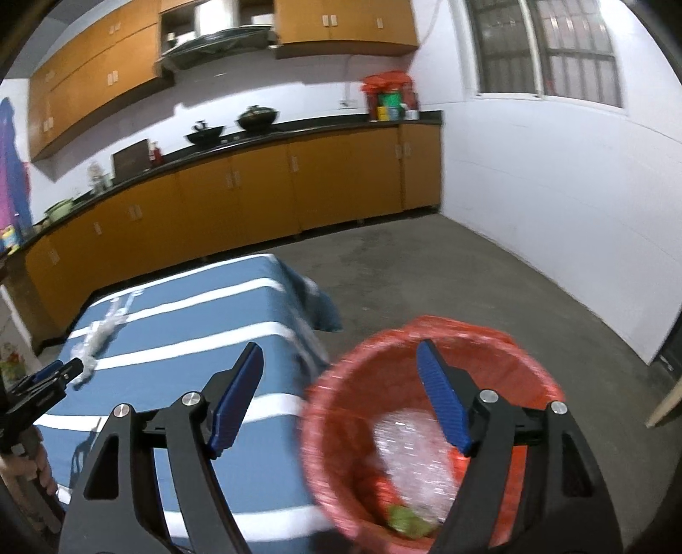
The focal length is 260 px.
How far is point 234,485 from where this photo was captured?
0.551 ft

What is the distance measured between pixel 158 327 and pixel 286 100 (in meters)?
2.094

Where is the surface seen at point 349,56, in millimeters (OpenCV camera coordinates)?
(79, -1924, 1702)

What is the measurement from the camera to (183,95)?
4.886ft

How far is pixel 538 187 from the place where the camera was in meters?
1.056

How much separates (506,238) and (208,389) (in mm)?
1756

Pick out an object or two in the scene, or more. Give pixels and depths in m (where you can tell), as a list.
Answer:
- concrete floor (469, 273): 1.297 m
- black counter (256, 132)
- red-lined trash bin (333, 426): 0.227 m
- green scrap (405, 518)

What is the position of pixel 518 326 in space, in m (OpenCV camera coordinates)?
(0.753, 0.211, 0.917)

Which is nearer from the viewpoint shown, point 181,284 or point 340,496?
point 340,496

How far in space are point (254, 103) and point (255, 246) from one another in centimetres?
120.3

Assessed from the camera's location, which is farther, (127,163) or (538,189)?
(127,163)

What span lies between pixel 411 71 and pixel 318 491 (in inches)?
102.82

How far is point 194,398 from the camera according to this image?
68 millimetres

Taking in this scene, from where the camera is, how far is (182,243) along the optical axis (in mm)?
1600

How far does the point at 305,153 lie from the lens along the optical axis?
1.563m

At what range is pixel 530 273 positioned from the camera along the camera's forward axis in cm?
120.7

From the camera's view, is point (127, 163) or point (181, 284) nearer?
point (181, 284)

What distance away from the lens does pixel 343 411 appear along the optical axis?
0.818 ft
